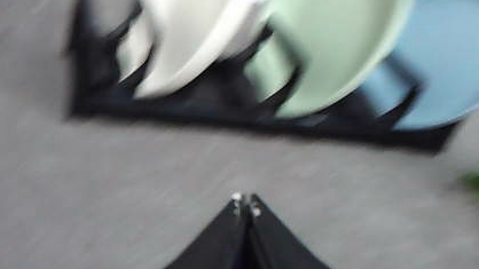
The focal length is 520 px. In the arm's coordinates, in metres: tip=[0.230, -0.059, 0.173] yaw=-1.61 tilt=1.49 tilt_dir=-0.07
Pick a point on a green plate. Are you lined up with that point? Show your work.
Green plate: pixel (340, 16)
Where the gripper would land, going straight down: below the image
Gap right in the image: about 0.110 m
Gap up in the image: about 0.408 m
Image right, in the arm's axes = (cos(yaw), sin(yaw)) = (cos(-1.61), sin(-1.61)) = (-0.039, -0.999)
Image up, in the arm's axes = (-sin(yaw), cos(yaw)) = (0.999, -0.039)
Move = gap right * image right + gap up * image up = 0.110 * (-0.039, -0.999) + 0.408 * (0.999, -0.039) = (0.403, -0.126) m
Goal = tip + move = (0.230, -0.059) + (0.403, -0.126) = (0.633, -0.185) m
Distance to move = sqrt(0.403^2 + (-0.126)^2) = 0.422 m
Lined up (within 0.02 m)? 0.422 >= 0.02, so no
